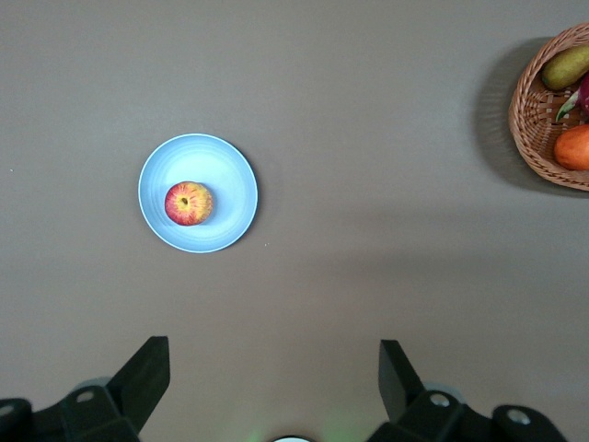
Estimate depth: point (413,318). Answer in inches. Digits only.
26.0
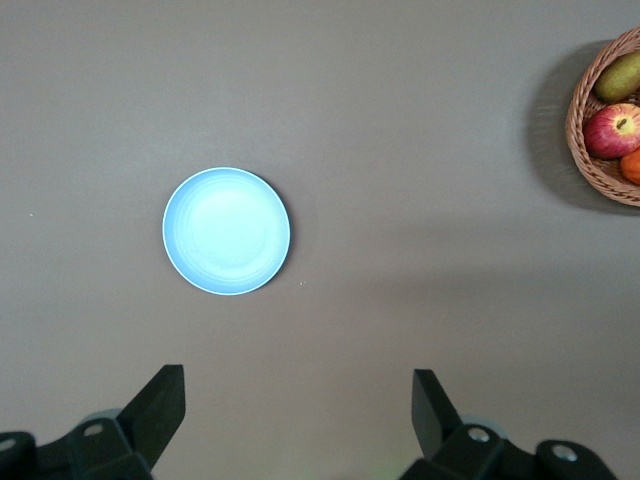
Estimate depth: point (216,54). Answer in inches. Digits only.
22.9
